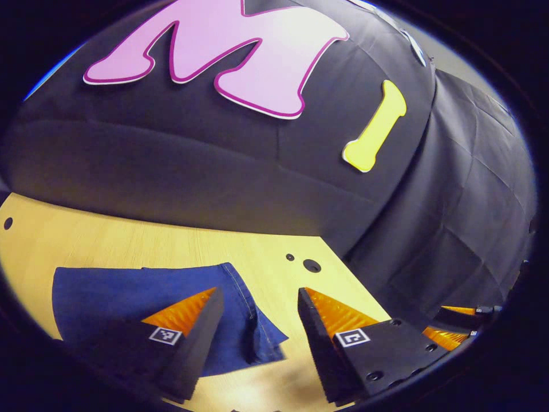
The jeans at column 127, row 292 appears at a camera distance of 16.0 centimetres.
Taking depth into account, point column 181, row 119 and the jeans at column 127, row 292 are 27.9 centimetres apart.
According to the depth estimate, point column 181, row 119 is 19.8 centimetres from the camera.
